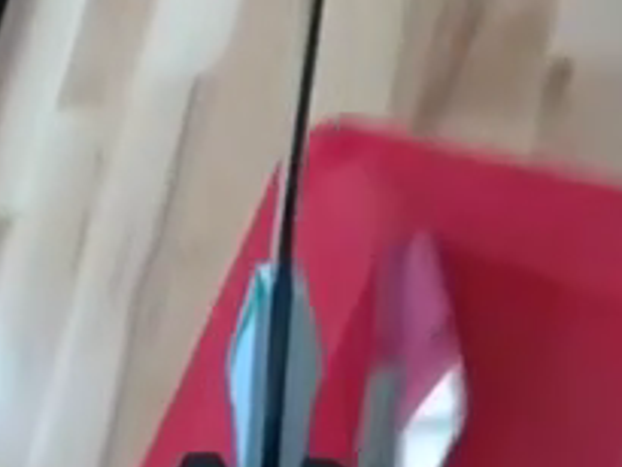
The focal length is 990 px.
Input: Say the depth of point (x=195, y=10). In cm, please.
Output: ~43.7cm
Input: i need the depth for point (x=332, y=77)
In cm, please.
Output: ~39.4cm
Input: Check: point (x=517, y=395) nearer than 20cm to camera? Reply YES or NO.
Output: NO
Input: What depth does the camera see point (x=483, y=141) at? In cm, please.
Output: ~35.8cm
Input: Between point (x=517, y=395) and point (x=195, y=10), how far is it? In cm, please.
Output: ~22.2cm
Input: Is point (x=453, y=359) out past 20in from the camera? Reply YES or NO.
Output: NO
